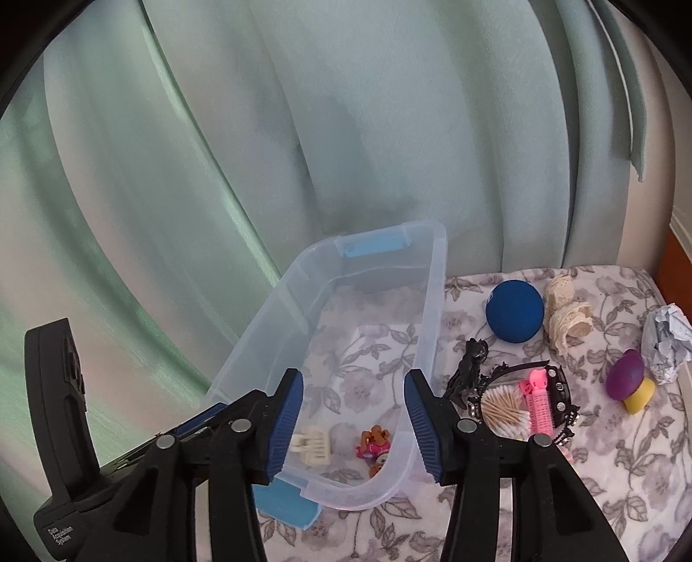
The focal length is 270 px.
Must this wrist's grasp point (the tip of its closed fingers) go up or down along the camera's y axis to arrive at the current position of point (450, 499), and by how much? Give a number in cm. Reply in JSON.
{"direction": "down", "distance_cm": 16.4}

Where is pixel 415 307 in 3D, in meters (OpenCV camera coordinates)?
(0.107, 0.004, 0.429)

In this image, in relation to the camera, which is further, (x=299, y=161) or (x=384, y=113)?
(x=299, y=161)

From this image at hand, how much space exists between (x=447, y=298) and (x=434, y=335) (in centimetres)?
25.7

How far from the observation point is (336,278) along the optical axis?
399 millimetres

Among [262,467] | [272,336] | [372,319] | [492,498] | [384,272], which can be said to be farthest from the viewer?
[372,319]

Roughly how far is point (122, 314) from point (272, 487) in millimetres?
270

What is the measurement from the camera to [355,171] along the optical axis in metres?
0.311

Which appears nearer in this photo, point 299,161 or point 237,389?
point 237,389

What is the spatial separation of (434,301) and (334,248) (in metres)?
0.202

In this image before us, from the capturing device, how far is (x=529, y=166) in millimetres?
227

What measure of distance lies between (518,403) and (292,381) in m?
0.252

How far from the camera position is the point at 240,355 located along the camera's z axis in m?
0.267

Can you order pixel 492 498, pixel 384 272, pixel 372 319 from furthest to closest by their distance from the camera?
pixel 372 319, pixel 384 272, pixel 492 498

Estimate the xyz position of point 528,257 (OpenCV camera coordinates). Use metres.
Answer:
(0.272, -0.073, 0.337)

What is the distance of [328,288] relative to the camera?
406mm

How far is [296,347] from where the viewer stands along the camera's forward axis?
0.346m

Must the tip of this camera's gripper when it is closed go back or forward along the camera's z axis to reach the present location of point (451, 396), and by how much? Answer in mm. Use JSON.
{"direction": "forward", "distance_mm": 134}

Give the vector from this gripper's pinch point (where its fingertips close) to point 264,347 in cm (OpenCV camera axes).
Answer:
(-10.2, 1.4, 16.9)

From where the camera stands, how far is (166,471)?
4.9cm

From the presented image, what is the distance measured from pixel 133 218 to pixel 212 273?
0.504 feet

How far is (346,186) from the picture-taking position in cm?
33.4

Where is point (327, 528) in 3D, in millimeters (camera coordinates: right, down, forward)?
(-27, 257, 224)

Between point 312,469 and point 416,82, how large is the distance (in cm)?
48.3

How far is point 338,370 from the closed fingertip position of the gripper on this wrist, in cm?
28.4

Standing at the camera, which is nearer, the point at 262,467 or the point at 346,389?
the point at 262,467

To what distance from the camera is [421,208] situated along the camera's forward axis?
33.1cm
